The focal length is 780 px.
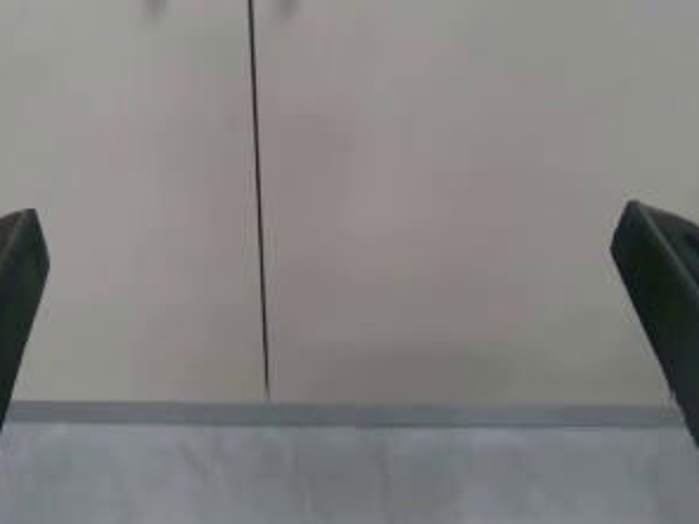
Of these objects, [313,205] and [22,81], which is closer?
[22,81]

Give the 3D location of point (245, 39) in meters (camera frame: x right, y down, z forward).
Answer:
(-0.070, -0.146, 0.498)

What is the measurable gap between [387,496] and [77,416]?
36.2 centimetres

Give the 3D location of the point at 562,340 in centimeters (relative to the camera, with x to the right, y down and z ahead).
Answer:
(19.3, 7.2, 72.7)

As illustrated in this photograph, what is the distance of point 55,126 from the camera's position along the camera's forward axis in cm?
53.4

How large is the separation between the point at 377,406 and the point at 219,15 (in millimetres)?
504

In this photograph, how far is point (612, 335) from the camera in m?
0.726

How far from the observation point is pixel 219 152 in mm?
557

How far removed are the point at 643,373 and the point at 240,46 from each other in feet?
1.669

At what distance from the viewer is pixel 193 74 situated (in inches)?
20.23

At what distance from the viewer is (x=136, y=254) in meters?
0.622

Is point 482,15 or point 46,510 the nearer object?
point 482,15

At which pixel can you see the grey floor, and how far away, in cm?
[328, 518], 79.9 cm

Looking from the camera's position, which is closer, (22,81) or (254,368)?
(22,81)

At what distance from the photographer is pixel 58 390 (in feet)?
2.418

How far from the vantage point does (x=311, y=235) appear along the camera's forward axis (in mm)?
619

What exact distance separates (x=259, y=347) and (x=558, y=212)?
0.945 feet

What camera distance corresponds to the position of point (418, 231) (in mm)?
622
